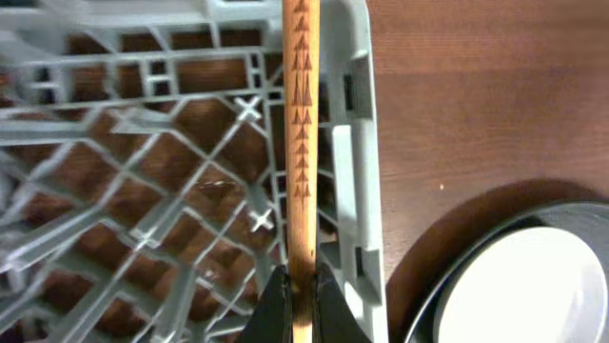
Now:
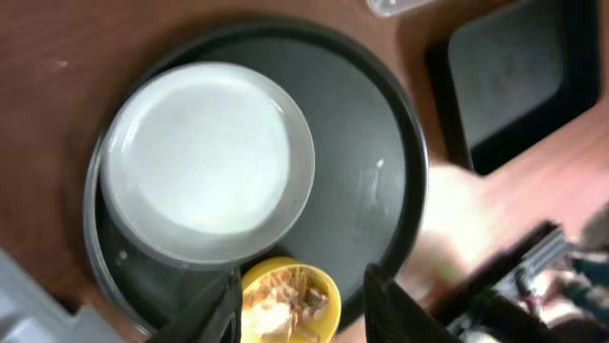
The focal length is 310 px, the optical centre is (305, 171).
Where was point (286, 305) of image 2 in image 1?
out of view
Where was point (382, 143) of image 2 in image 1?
out of view
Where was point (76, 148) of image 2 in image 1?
[414, 258]
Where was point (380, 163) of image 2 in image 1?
out of view
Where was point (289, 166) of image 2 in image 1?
[557, 331]
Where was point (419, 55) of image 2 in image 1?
out of view
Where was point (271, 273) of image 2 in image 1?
out of view
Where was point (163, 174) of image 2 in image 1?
[463, 304]
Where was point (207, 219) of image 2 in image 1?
out of view
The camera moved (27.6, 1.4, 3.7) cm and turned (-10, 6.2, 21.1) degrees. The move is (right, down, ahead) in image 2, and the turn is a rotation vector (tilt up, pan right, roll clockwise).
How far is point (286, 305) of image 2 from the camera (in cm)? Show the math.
Same point in image 1: out of view, so can't triangulate
Depth: about 33.4 cm
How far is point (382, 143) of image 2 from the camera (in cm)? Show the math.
Same point in image 1: out of view, so can't triangulate
Depth: about 37.2 cm
